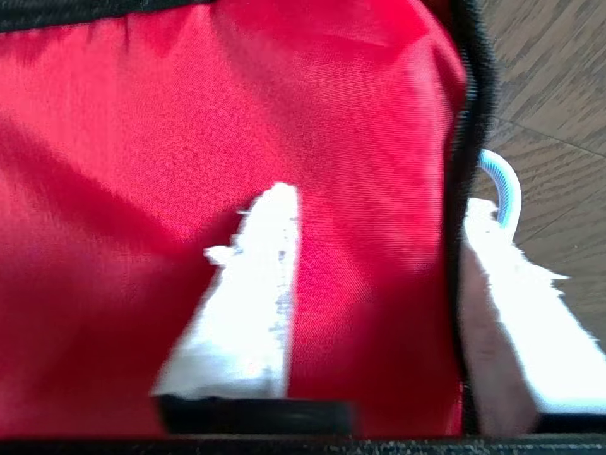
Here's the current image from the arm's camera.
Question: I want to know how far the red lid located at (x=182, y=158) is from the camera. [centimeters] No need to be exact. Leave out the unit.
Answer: 15

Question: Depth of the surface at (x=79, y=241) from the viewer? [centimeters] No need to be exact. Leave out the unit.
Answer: 16

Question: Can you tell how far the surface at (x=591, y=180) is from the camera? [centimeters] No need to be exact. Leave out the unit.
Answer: 20

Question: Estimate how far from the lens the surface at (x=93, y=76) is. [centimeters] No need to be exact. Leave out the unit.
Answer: 15

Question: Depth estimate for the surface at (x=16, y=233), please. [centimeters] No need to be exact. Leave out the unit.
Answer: 16

